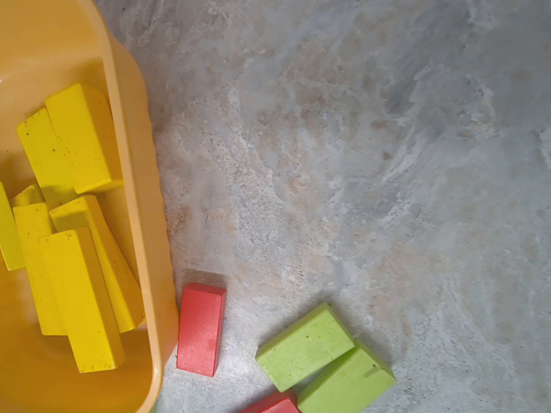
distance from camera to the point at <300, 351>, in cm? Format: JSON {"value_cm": 21.2}
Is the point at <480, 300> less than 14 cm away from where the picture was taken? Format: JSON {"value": false}
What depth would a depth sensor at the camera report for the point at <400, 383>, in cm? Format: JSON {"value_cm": 22.4}
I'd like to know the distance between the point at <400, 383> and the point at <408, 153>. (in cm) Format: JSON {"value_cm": 14.2}
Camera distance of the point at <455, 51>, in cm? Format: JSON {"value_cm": 20.9}
